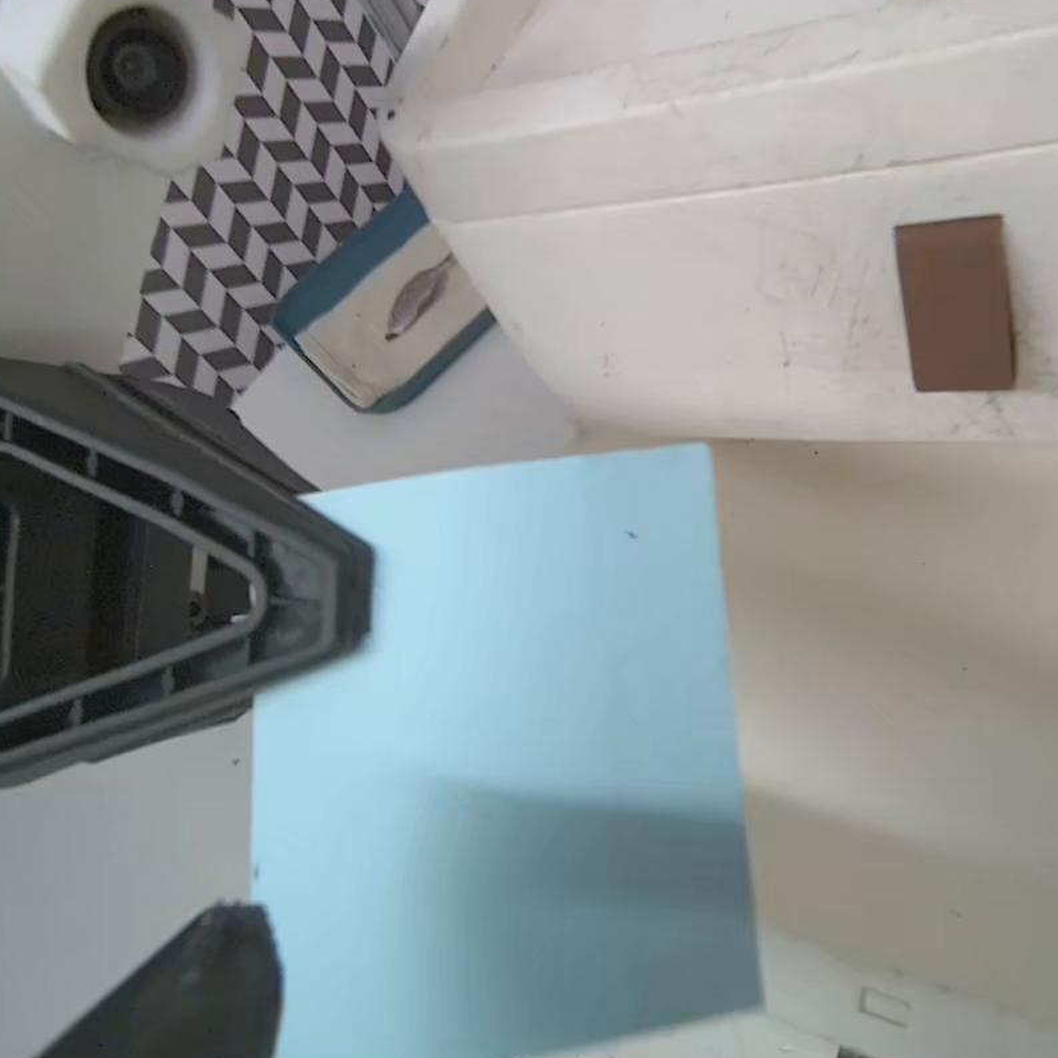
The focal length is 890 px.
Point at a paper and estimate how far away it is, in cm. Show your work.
Location: (498, 774)
Endpoints: (254, 786), (735, 741)
Size in the image = sqrt((735 - 254)^2 + (786 - 741)^2) = 483 px
True size: about 7.0 cm
Distance = focal length * true size / size in the image = 890 * 7.0 / 483 = 12.9 cm
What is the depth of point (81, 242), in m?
0.17
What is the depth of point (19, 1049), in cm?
38.4
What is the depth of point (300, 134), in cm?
70.7
